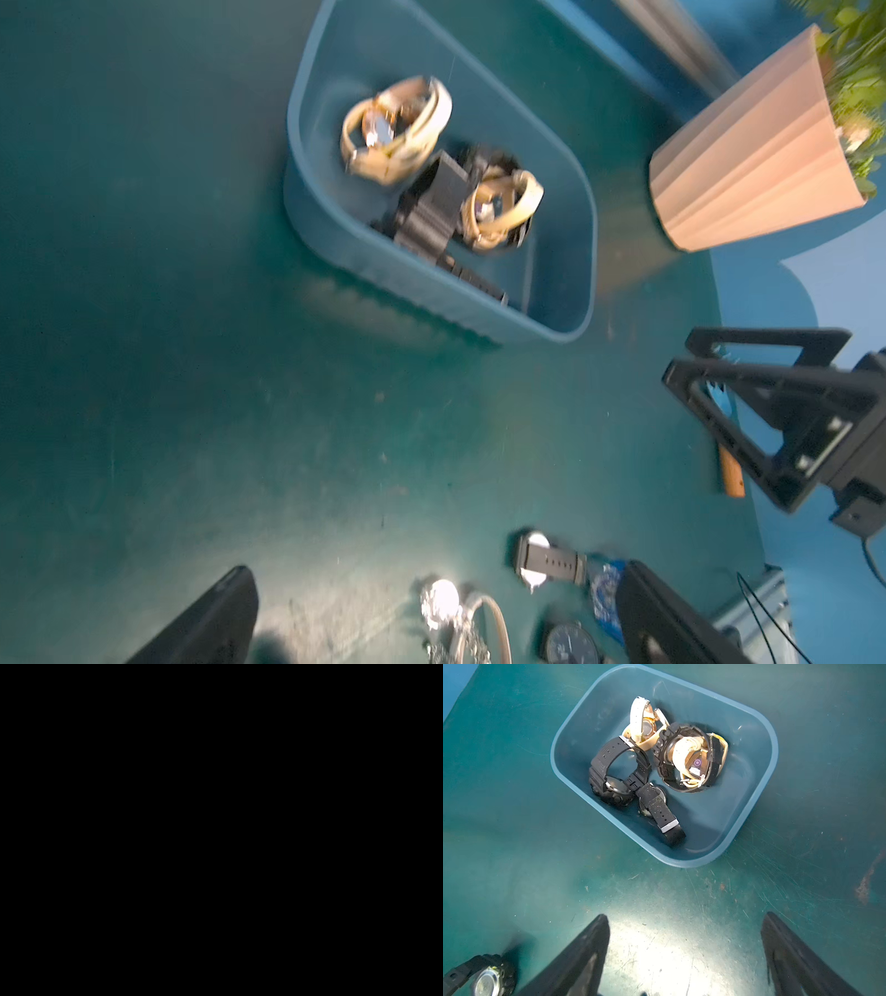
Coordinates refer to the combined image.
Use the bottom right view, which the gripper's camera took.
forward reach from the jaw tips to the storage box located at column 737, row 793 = 16.4 cm.
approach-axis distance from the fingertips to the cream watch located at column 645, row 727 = 20.7 cm.
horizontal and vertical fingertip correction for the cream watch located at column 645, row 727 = 5.1 cm to the left, then 8.5 cm up.
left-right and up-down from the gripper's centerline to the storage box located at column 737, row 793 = 6.6 cm to the right, then 1.5 cm up.
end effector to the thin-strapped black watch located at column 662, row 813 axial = 14.3 cm.
